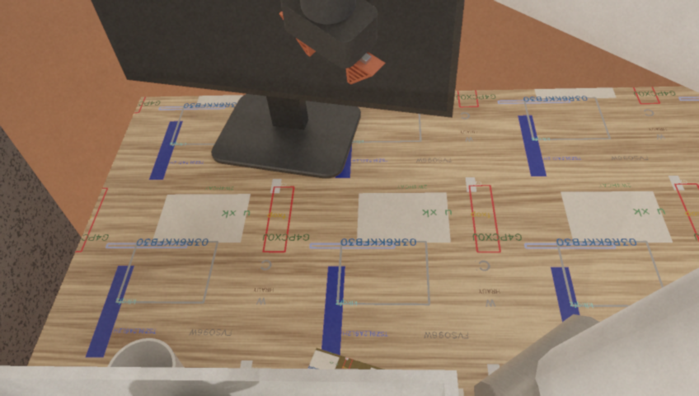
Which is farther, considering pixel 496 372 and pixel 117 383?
pixel 496 372

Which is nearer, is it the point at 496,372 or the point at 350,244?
the point at 496,372

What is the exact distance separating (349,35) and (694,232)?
22.44 inches

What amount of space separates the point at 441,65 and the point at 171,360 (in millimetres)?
499

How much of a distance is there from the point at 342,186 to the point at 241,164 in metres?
0.167

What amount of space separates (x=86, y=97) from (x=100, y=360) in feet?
5.990

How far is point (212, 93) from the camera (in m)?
2.229

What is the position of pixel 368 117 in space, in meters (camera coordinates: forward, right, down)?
(0.955, 0.031, -0.136)

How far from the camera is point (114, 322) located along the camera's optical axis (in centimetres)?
73.5

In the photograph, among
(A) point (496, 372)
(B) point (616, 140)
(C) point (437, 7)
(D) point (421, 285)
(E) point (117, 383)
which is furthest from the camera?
(B) point (616, 140)

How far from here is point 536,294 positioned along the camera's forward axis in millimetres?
724

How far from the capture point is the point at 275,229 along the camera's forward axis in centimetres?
81.6

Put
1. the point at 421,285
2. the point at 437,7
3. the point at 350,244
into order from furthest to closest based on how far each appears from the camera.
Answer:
the point at 350,244
the point at 421,285
the point at 437,7

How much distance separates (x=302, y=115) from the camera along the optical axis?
91.2 centimetres

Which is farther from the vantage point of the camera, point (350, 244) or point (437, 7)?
point (350, 244)

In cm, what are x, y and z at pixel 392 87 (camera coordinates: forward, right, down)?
(80.6, 6.2, -15.6)

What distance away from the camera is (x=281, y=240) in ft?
2.634

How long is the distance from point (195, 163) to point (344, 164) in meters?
0.241

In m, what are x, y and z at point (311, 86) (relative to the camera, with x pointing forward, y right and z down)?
(0.841, -0.057, -0.166)

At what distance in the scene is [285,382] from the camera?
0.445m

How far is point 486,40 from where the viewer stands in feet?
7.685

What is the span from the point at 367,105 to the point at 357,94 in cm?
2.4

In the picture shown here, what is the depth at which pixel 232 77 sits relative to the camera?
0.866 metres
